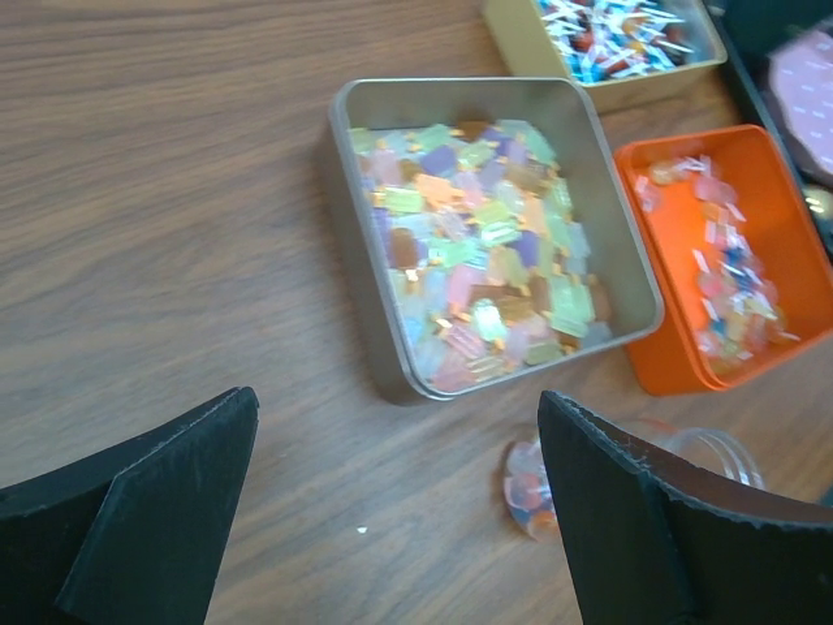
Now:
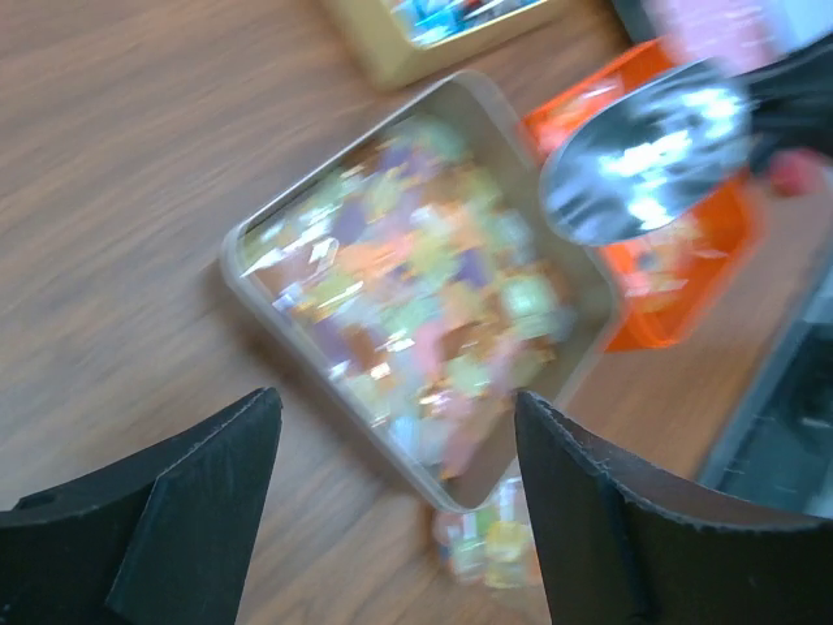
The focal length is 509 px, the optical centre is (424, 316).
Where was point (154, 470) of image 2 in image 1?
on the gripper
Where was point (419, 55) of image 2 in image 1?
[572, 94]
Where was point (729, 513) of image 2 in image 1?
on the gripper
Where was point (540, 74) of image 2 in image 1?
[666, 135]
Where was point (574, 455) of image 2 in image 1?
on the gripper
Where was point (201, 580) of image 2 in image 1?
on the gripper
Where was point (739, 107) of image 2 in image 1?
out of view
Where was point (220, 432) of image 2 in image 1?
on the gripper
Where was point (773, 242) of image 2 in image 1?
out of view
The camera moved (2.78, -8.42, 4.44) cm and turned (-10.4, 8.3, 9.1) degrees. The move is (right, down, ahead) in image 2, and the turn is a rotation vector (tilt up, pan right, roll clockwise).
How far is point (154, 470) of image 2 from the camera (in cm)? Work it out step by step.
In image 1: it moves with the camera, so can't triangulate
Depth by eye ~ 8.5 cm
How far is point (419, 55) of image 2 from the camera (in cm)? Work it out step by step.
In image 1: (572, 94)
Lens distortion: small
With the camera's turn undone = (572, 94) rotated by (10.4, -8.3, -9.1) degrees = (459, -36)
Disparity in y = -36 - 55 = -91 px
Pixels from centre = -36 - 316 = -352 px
Depth = (focal length * move down - pixels from centre * move ahead) / disparity = (509 * (-8.42) - (-352) * 4.44) / (-91) = (-4285.78 - (-1562.88)) / (-91) = -2722.9 / (-91) = 29.9 cm
